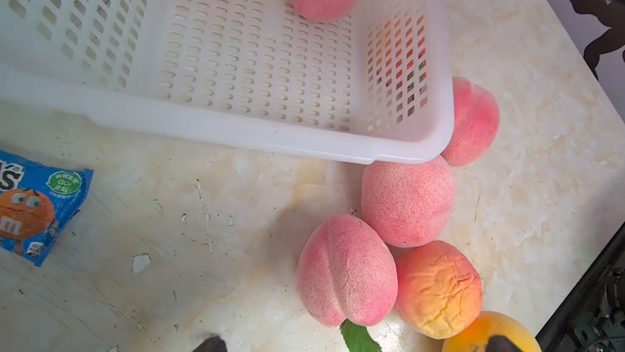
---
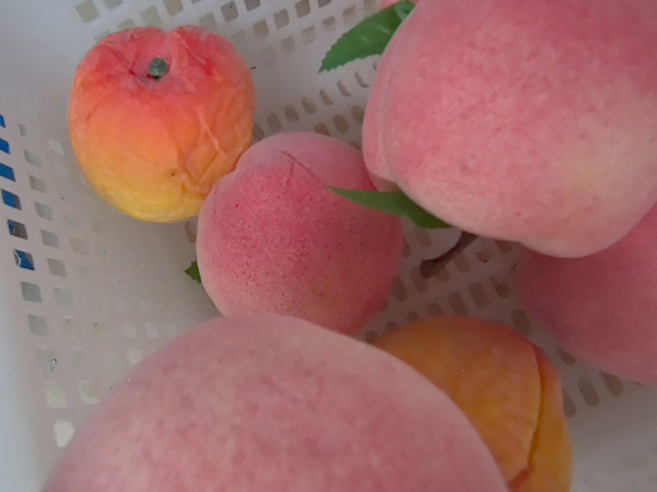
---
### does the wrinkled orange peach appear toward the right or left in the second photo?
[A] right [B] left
[B]

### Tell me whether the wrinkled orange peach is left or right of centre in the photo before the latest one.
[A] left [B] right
[B]

